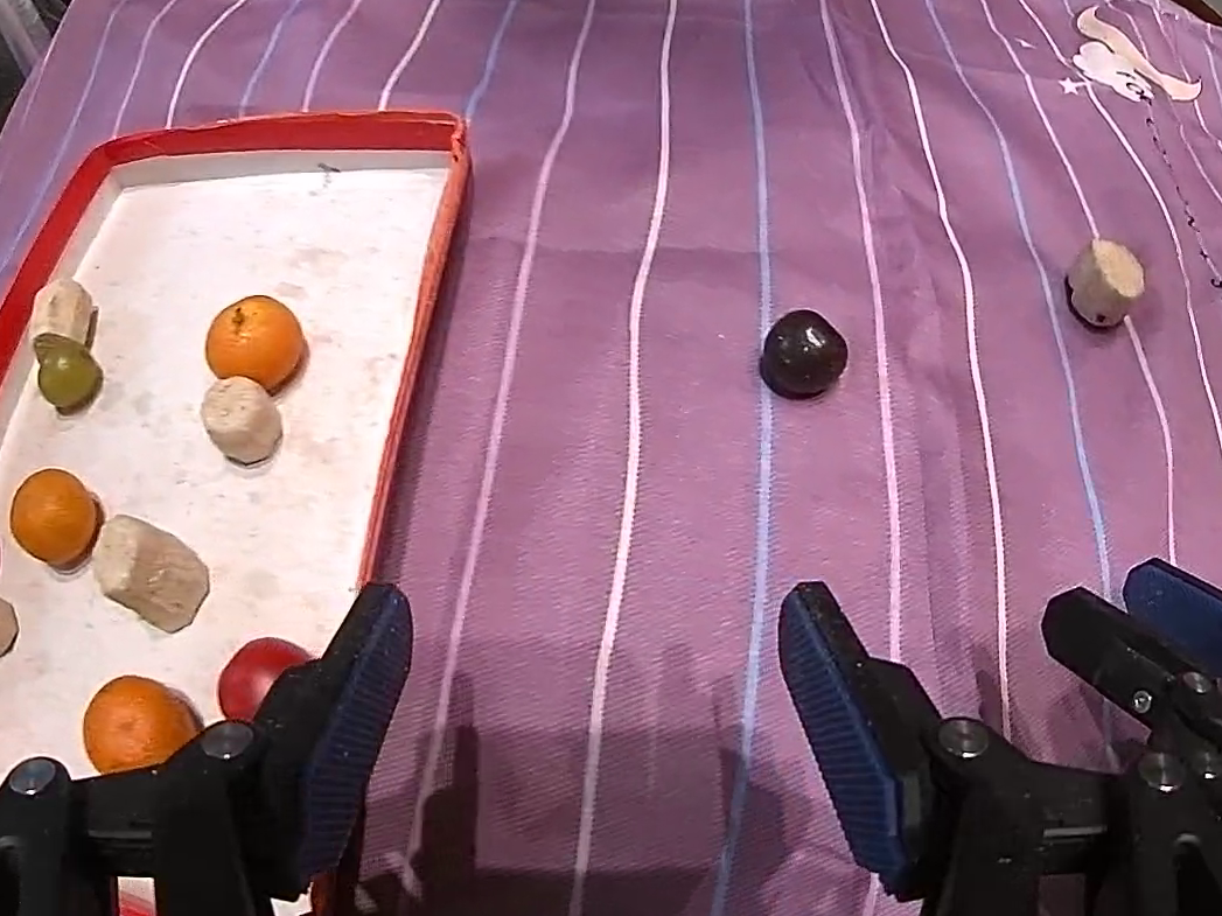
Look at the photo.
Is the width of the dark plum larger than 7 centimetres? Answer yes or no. no
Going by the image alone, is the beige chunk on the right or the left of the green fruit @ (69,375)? right
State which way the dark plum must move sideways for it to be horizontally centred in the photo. left
